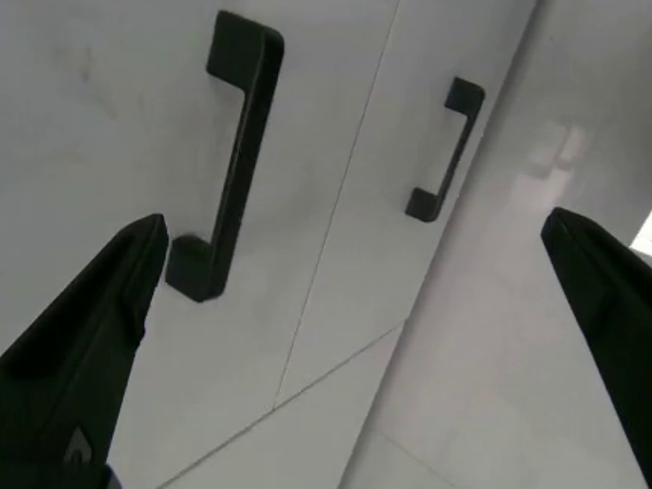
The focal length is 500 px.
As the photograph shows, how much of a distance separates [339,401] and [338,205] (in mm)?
189

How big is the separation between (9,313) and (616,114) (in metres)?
0.506

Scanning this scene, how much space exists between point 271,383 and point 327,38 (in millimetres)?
190

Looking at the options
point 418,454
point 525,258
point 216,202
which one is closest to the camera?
point 216,202

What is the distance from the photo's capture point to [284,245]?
24.1cm

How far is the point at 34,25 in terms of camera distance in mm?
124

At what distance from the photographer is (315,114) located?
21.7cm

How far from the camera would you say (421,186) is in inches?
12.89

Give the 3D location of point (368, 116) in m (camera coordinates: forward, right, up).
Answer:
(0.247, 0.021, 0.063)

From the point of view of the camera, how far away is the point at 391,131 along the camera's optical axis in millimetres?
270

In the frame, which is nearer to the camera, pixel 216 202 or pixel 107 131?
pixel 107 131

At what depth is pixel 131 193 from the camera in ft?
0.542

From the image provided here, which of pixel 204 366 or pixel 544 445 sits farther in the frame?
pixel 544 445

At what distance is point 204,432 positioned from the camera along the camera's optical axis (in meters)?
0.260

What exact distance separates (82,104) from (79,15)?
2.3cm

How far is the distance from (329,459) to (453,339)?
23.3cm

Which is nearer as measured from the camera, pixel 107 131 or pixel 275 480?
pixel 107 131

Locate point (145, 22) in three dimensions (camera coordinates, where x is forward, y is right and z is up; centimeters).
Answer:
(14.4, -5.2, 6.3)

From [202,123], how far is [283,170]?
5.0 cm

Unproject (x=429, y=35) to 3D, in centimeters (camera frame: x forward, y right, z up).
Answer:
(25.8, 5.3, 10.6)

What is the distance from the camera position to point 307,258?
262 millimetres

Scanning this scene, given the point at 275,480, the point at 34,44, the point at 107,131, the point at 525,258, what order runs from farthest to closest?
the point at 525,258
the point at 275,480
the point at 107,131
the point at 34,44

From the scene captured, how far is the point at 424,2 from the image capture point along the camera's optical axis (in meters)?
0.243
